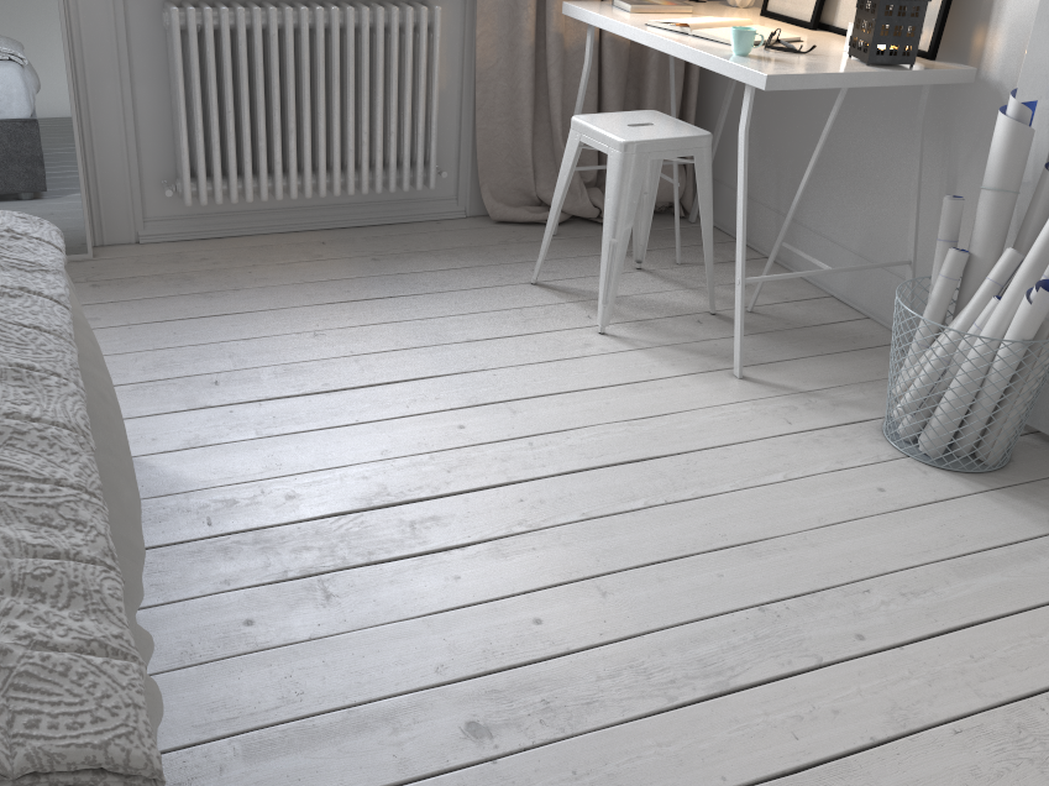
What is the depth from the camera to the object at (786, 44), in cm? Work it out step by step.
Edges: (764, 40), (815, 47)
Real span across the line of sight ≈ 13.4 cm
Span in pixels = √((815 − 764)² + (47 − 40)²) = 51 px
Focal length ≈ 1100 px
Depth = focal length × real span ÷ span in pixels = 1100 × 13.4 ÷ 51 = 289.0 cm
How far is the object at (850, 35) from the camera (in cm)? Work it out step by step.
Edges: (843, 46), (885, 46)
Real span across the line of sight ≈ 11.1 cm
Span in pixels = 885 − 843 = 42 px
Depth = focal length × real span ÷ span in pixels = 1100 × 11.1 ÷ 42 = 290.7 cm
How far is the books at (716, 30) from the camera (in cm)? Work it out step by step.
Edges: (647, 23), (804, 39)
Real span across the line of sight ≈ 43.7 cm
Span in pixels = √((804 − 647)² + (39 − 23)²) = 158 px
Depth = focal length × real span ÷ span in pixels = 1100 × 43.7 ÷ 158 = 304.2 cm
